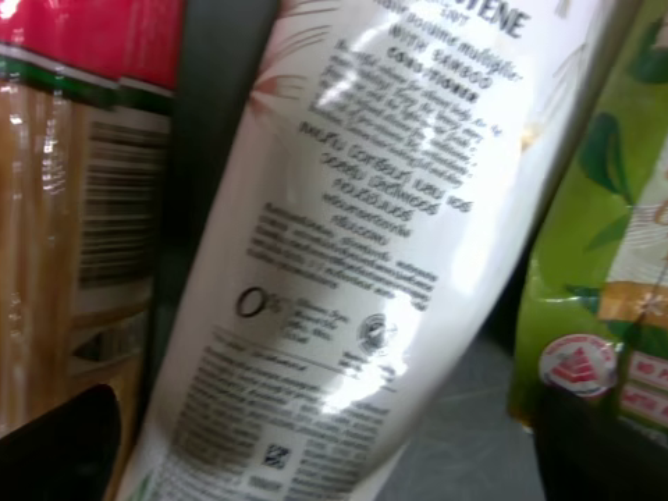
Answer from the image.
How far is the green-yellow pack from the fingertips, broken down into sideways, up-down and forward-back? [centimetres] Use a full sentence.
Reaching the green-yellow pack means the fingers travel 5.9 cm right, 2.7 cm up and 0.3 cm back.

